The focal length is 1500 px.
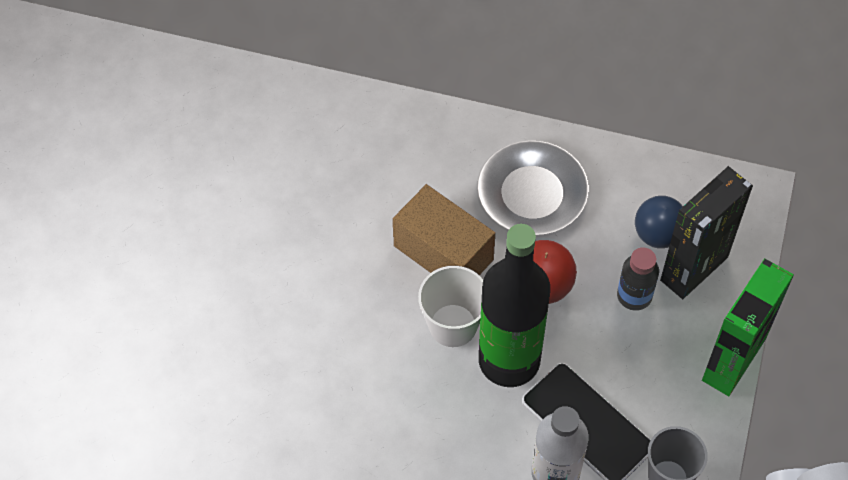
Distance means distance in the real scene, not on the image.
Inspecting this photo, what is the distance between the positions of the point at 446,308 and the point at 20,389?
0.526 metres

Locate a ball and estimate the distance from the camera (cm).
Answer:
(657,220), 185.3 cm

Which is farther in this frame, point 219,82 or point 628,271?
point 219,82

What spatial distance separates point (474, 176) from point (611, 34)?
1252 mm

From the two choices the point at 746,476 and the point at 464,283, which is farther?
the point at 746,476

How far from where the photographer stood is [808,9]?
3.147 metres

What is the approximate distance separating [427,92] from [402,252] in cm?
25.0

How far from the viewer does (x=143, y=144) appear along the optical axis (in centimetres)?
198.9

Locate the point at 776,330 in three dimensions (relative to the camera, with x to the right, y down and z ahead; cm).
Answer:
(65.2, 16.7, 277.9)

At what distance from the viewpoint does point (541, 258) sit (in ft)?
5.954

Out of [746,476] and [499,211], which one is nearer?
[499,211]

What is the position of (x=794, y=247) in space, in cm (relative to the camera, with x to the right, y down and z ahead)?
(70.7, 1.4, 286.5)

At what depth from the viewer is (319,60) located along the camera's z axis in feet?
10.145

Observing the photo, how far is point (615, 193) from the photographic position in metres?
1.945

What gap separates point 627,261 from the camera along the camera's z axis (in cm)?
181.2

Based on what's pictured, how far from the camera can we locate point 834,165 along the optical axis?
116.36 inches

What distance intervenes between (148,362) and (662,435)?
624 millimetres

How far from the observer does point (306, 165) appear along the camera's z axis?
1.970 metres
